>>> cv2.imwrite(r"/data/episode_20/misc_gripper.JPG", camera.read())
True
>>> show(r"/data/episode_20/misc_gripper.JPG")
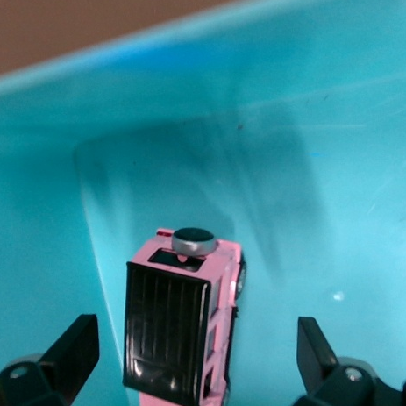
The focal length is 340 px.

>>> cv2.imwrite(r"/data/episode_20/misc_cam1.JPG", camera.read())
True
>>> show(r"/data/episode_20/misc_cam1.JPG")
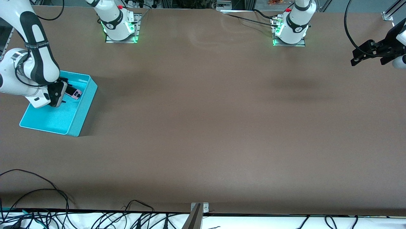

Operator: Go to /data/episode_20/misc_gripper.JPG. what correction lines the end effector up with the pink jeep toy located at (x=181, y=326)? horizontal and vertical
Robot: left 1.0 centimetres, down 0.3 centimetres
